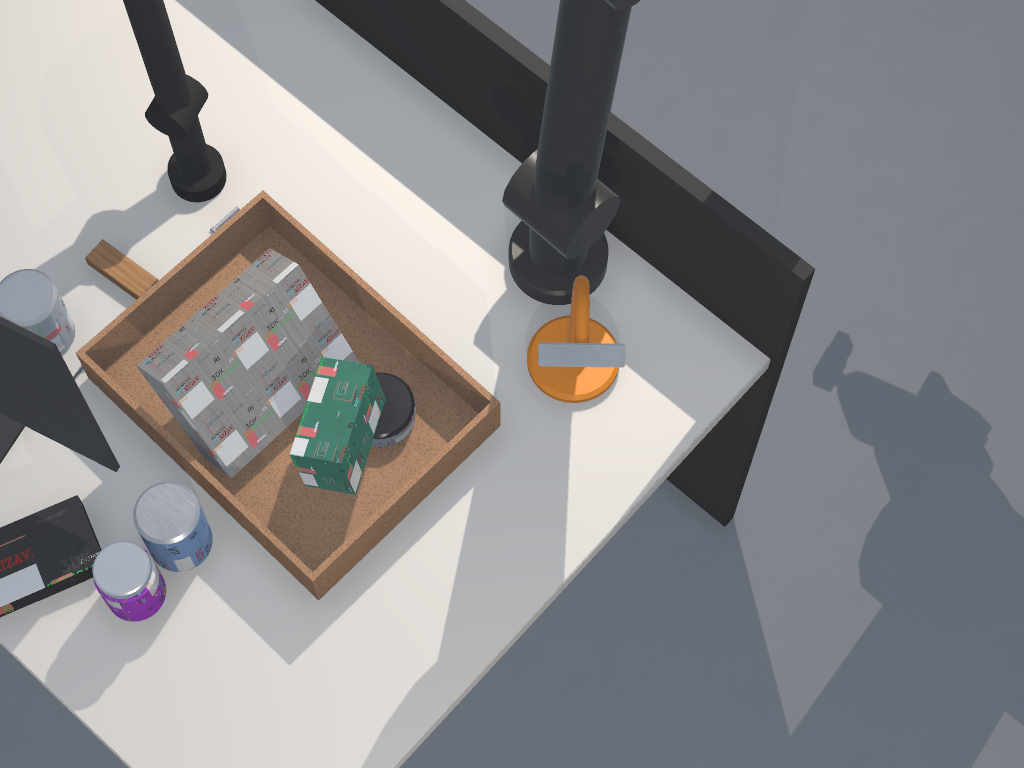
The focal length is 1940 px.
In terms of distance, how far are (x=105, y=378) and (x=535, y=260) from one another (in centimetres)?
52.9

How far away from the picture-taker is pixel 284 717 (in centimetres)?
217.1

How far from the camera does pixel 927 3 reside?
3.27 metres

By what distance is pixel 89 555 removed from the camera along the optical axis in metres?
2.21

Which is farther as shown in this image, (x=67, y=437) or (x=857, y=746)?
(x=857, y=746)

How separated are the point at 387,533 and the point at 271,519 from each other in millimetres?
137

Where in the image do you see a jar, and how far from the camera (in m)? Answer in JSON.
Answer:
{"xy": [129, 581], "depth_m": 2.128}

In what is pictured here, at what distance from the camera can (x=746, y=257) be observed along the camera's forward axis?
218.7 centimetres

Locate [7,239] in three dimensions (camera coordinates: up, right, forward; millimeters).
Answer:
(179, -626, 2403)

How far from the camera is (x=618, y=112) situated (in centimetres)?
318.3

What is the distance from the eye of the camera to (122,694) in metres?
2.18

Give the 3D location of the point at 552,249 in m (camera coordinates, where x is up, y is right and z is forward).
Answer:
(0.159, 0.048, 2.286)

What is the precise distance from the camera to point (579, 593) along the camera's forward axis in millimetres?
2864

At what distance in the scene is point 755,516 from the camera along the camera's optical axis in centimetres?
291.1

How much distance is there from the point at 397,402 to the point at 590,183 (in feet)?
1.15

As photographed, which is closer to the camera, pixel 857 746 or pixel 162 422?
pixel 162 422

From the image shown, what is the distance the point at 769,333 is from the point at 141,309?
0.74 m

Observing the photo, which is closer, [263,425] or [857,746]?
[263,425]
